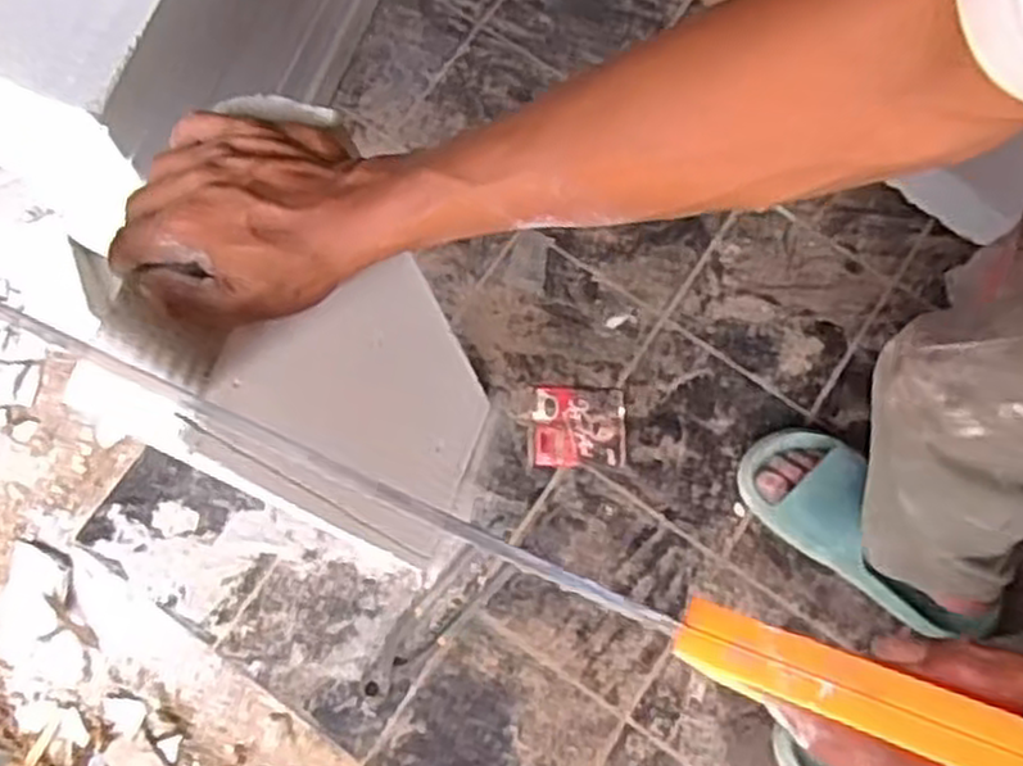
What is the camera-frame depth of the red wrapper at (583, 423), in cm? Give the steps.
Opposite edges: (529, 428), (625, 428)
True size parallel to the image plane ≈ 11.0 cm
Apparent size = 625 - 529 = 96 px
Focal length ≈ 940 px
Distance = focal length * true size / apparent size = 940 * 11.0 / 96 = 107.7 cm
